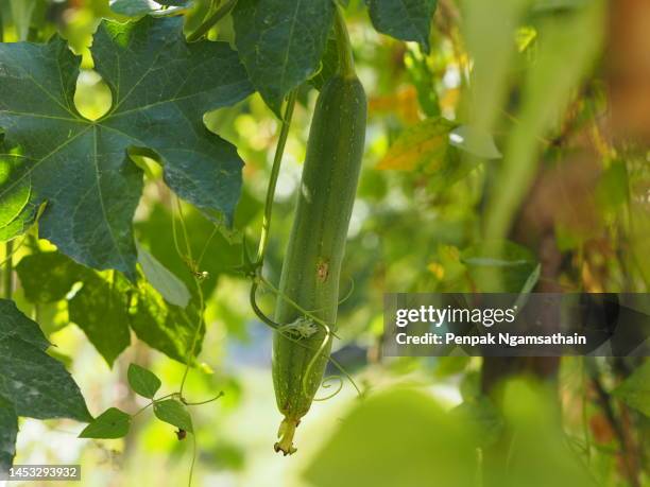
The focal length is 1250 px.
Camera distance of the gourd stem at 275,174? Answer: 99.0 centimeters.
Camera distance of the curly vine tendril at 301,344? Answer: 95.8 centimeters.
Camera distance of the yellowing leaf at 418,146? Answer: 125.0 centimeters.
